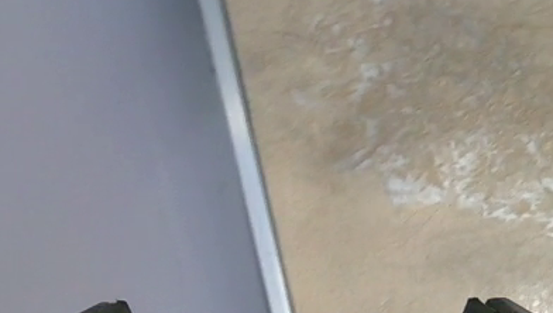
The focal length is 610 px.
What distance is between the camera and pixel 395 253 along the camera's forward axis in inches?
8.94

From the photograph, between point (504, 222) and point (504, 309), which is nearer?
point (504, 309)

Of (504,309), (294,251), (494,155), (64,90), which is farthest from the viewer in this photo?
(294,251)

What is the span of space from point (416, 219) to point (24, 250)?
0.440 feet

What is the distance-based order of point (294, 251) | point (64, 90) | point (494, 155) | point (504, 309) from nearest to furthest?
point (504, 309), point (494, 155), point (64, 90), point (294, 251)

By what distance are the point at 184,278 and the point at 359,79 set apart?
117 mm

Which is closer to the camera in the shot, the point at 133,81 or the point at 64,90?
the point at 64,90

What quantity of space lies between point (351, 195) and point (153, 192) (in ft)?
0.277

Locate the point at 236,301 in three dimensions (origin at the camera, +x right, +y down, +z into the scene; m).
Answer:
(-0.018, 0.067, 0.280)

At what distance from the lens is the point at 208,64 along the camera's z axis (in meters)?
0.248

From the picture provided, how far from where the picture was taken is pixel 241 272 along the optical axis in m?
0.277

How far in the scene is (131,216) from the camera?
24.5 centimetres

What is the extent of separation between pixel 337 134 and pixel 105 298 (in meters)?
0.105

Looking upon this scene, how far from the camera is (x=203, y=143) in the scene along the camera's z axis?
0.259 metres

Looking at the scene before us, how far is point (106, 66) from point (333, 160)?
93mm

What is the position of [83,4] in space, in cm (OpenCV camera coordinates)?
(-6.9, -5.5, 23.3)

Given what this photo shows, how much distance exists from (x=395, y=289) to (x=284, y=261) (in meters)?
0.049

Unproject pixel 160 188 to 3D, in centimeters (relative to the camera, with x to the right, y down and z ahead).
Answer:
(-4.8, 1.4, 26.2)

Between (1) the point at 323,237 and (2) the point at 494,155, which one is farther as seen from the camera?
(1) the point at 323,237

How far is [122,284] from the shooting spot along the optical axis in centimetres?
23.4

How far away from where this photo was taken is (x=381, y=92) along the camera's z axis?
21.5cm

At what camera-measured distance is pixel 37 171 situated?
0.685 feet

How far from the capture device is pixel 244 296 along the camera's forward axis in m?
0.281
